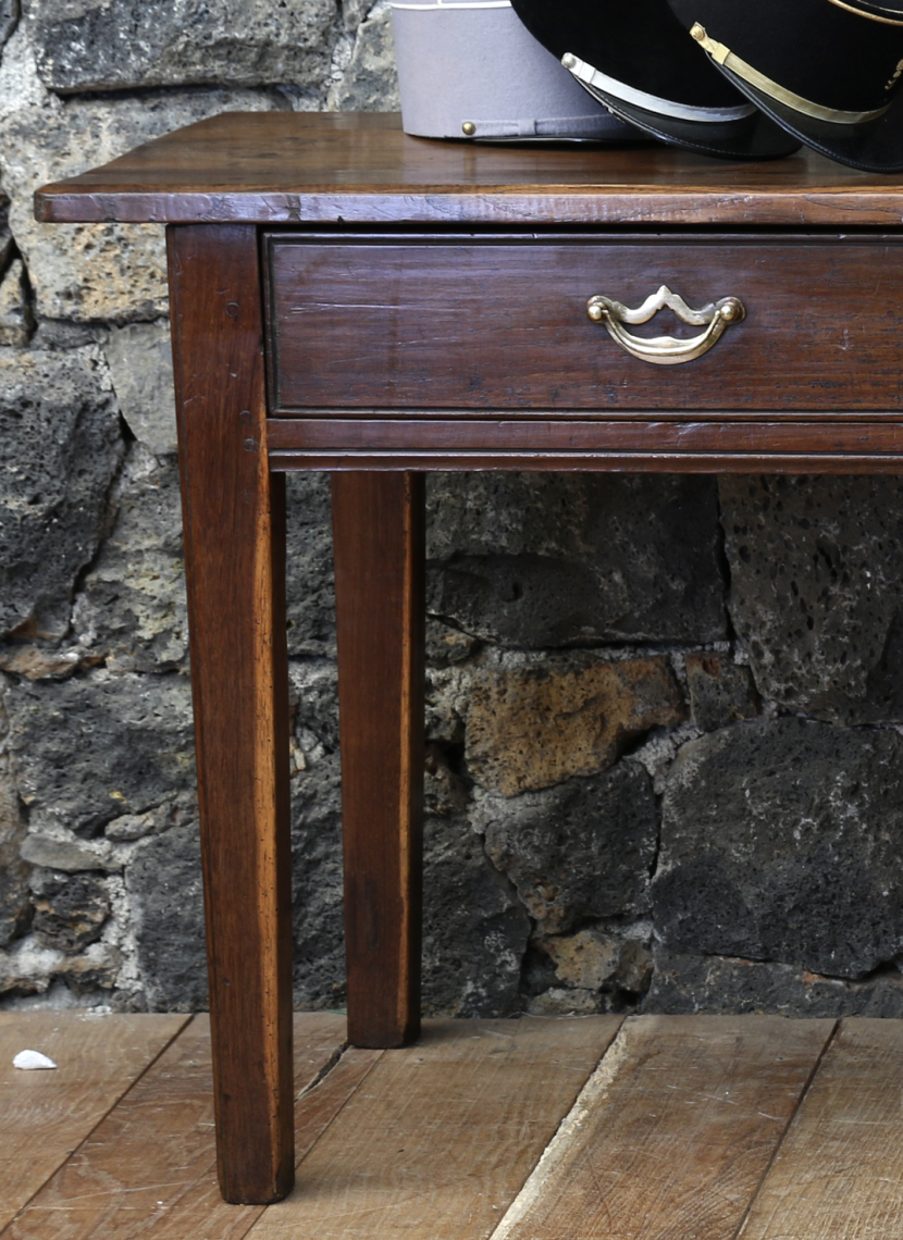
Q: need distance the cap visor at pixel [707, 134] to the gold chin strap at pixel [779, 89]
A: 0.11 meters
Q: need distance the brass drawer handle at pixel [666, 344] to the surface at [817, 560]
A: 0.55 meters
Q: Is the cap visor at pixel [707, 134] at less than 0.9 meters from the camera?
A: no
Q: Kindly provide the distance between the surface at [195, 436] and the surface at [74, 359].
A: 0.50 meters
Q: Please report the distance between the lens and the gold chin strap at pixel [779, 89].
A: 1.57 meters
